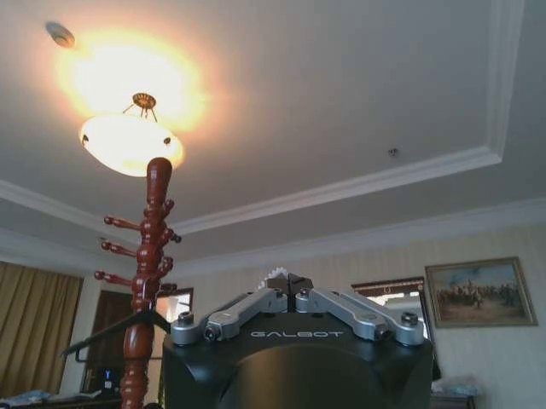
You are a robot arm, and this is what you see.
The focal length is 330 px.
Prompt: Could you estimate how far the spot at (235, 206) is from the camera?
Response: 3.563 metres.

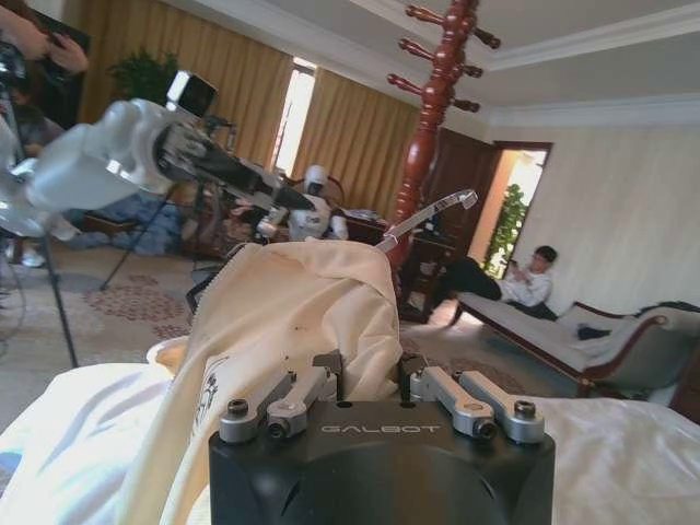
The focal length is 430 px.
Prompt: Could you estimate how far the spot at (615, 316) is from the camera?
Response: 3.542 metres.

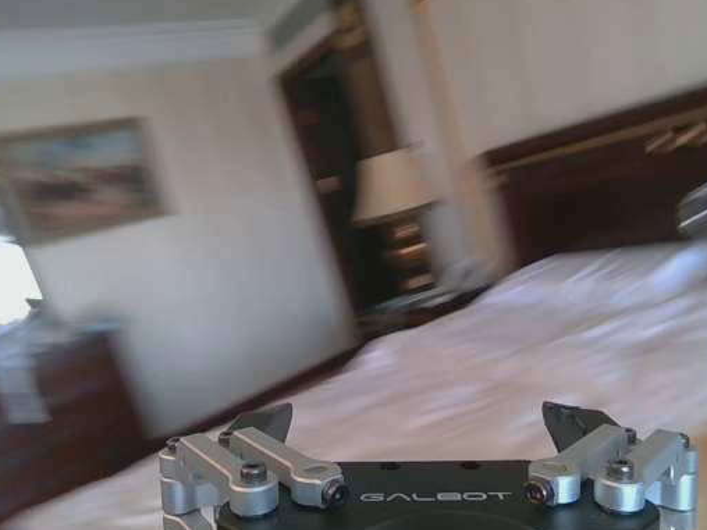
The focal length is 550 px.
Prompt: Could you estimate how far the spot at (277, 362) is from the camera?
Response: 3.822 metres.

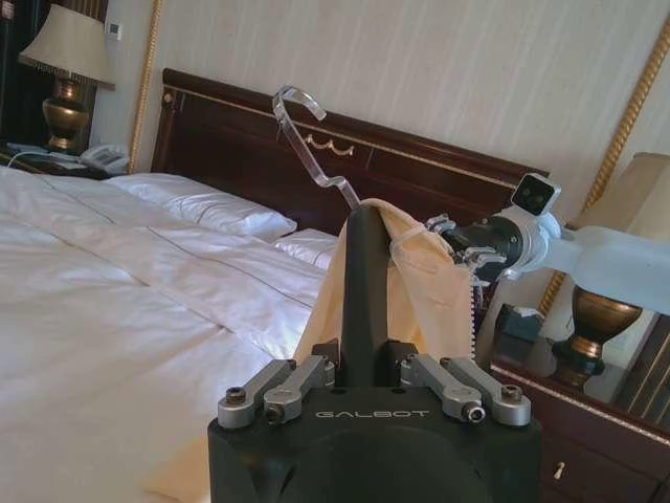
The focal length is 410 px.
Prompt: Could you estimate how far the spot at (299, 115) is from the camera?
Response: 1.944 metres.

